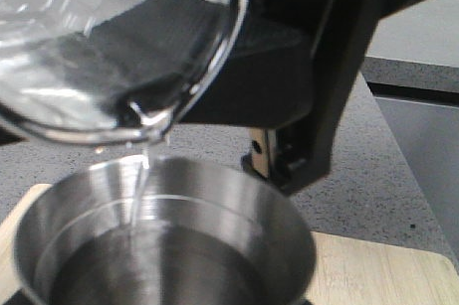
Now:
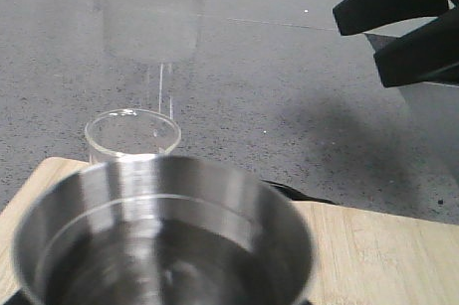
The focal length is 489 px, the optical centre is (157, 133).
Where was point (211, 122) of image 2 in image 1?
[196, 146]
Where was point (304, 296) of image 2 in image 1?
on the gripper
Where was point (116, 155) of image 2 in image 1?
hidden
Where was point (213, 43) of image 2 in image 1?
hidden
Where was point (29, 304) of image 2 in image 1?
on the gripper
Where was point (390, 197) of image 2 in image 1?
[365, 221]
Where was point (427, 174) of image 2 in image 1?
[402, 198]
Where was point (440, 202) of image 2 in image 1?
[412, 226]
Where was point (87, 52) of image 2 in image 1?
hidden
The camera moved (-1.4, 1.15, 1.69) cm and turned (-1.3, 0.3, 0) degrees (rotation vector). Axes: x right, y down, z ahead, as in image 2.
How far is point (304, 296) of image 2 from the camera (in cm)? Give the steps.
Match in image 1: it moves with the camera, so can't triangulate
Depth ≈ 8.0 cm
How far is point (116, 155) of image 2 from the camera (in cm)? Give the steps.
Match in image 1: hidden, so can't triangulate
Depth ≈ 23.0 cm
